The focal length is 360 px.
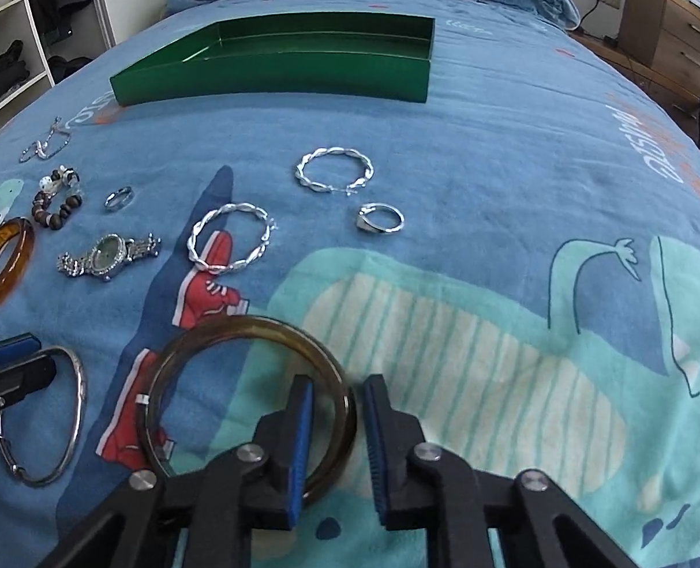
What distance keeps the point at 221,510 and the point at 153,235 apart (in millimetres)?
138

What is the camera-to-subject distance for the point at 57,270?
14.7cm

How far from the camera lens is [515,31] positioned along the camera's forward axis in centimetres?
50.6

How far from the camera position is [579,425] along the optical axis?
0.314 feet

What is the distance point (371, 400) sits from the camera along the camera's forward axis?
10.0 cm

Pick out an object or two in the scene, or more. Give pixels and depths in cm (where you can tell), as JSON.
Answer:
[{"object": "bed", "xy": [517, 162], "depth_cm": 18.1}, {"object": "dark bangle", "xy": [251, 330]}]

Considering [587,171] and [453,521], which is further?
[587,171]

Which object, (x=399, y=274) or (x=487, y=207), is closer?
(x=399, y=274)

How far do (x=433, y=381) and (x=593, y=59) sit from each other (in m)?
0.76

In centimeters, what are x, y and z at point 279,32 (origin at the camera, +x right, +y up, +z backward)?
(-9.0, 33.4, -37.5)

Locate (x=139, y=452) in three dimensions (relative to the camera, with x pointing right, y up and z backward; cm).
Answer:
(-7.2, -5.8, -9.6)

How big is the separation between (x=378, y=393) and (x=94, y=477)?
0.352 feet

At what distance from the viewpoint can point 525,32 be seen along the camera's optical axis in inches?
20.27

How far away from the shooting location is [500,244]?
0.14 metres

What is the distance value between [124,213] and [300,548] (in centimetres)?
18.0

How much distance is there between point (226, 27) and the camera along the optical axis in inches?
14.79

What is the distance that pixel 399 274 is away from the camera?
0.444 ft

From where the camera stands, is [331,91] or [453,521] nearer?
[453,521]
